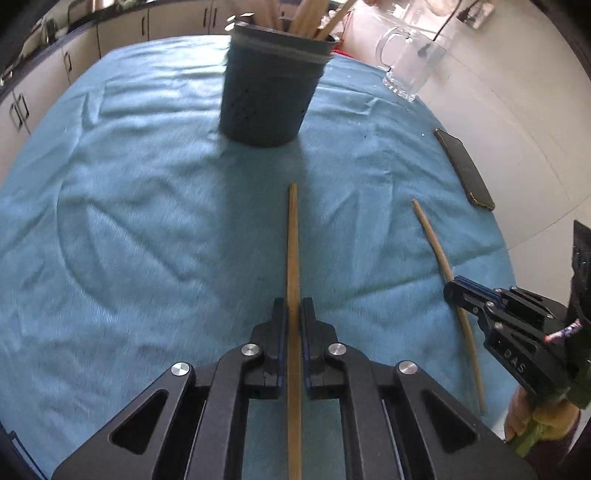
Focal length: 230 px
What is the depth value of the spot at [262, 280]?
134 millimetres.
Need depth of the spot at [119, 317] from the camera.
99 millimetres.
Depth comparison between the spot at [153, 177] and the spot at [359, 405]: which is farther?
The spot at [153, 177].
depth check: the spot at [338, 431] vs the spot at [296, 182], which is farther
The spot at [296, 182].
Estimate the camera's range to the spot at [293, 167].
178 millimetres.
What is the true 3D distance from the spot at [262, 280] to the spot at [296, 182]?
82 millimetres.
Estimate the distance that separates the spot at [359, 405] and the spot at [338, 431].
89 millimetres.
